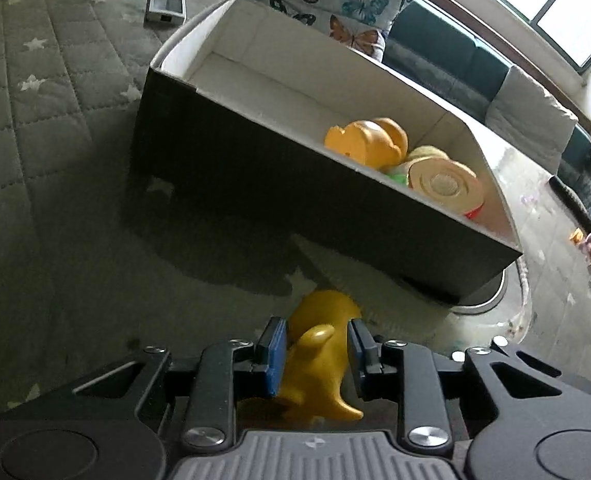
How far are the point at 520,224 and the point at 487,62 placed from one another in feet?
5.419

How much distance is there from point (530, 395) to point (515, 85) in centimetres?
210.6

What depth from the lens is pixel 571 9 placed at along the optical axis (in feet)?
6.141

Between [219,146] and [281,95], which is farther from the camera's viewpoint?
[281,95]

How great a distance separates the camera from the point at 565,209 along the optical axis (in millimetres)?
609

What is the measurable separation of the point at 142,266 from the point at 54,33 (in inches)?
10.48

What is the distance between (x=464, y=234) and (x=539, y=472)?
0.668 ft

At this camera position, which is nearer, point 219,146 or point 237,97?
point 219,146

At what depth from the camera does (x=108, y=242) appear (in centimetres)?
18.4

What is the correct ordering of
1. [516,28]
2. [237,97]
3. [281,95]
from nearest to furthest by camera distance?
[237,97] < [281,95] < [516,28]

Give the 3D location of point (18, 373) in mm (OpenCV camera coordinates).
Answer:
(-121, 58, 125)

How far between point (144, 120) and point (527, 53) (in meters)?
2.858

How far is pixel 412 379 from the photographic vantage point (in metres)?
0.081

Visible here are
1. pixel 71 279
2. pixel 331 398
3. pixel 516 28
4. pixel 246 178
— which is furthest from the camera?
pixel 516 28

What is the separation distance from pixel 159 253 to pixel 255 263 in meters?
0.056

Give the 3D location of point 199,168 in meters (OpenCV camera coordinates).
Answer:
(-0.055, -0.040, 0.209)

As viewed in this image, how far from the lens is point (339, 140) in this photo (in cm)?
26.6

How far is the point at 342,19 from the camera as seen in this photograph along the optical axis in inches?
54.06

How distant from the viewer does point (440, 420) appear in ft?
0.209

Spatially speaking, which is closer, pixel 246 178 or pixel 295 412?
pixel 295 412

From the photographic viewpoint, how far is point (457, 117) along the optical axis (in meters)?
0.361

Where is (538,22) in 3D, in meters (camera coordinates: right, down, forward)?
(1.742, -1.584, 2.011)

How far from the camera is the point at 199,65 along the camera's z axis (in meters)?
0.302
